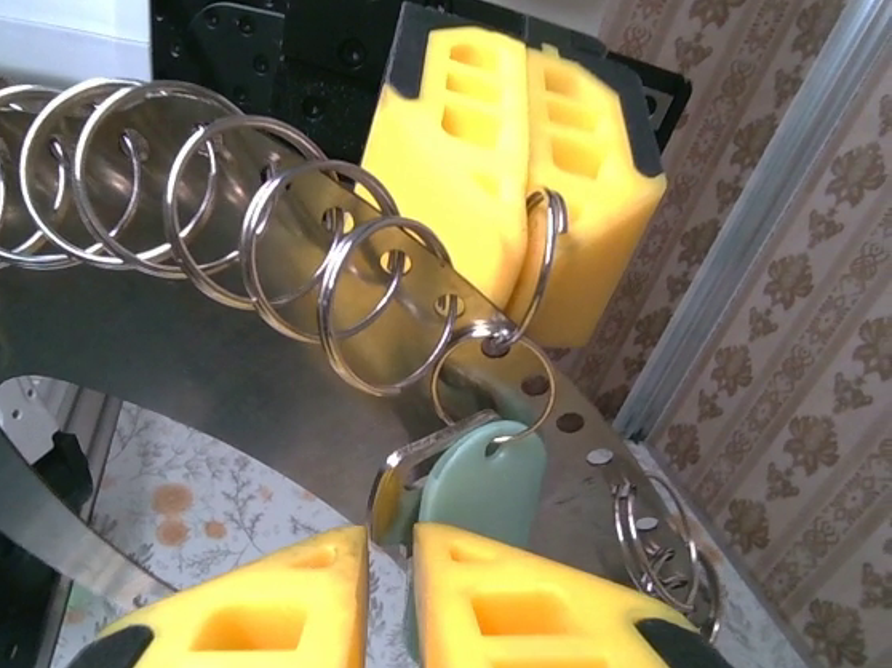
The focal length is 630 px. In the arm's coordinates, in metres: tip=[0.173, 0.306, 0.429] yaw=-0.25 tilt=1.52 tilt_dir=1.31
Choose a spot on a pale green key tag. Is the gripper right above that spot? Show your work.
Pale green key tag: at (485, 478)
Going straight down, the gripper lands: below the image
Error right in the image ≈ 0.012 m
Error up in the image ≈ 0.009 m
Image right, in the arm's axes = (cos(yaw), sin(yaw)) = (cos(-0.25), sin(-0.25)) = (0.969, -0.247)
Image up, in the arm's axes = (-sin(yaw), cos(yaw)) = (0.247, 0.969)
Move = error right · image right + error up · image up = 0.012 · (0.969, -0.247) + 0.009 · (0.247, 0.969) = (0.014, 0.006) m
New position = tip + move = (0.173, 0.306) + (0.014, 0.006) = (0.187, 0.312) m
Distance to move = √(0.014² + 0.006²) = 0.015 m
Lined up (within 0.02 m)? 0.015 < 0.02, so yes
